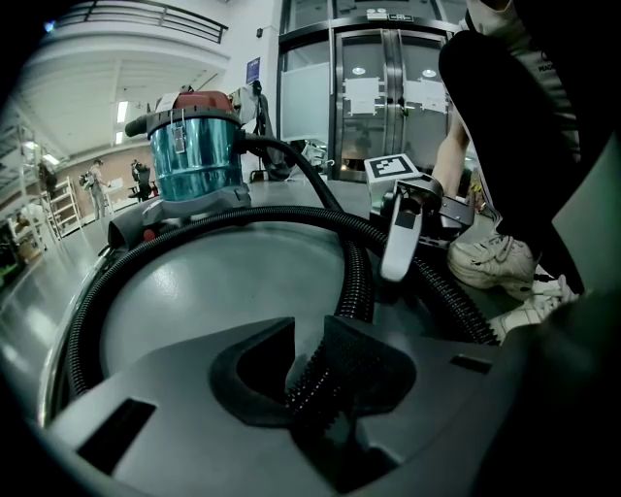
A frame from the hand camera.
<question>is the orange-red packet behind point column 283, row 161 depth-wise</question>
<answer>orange-red packet not found</answer>
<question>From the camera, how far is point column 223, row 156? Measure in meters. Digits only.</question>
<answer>0.367</answer>
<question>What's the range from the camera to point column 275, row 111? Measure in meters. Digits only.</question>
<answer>1.837</answer>
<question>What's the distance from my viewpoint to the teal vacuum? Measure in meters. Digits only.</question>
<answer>0.303</answer>
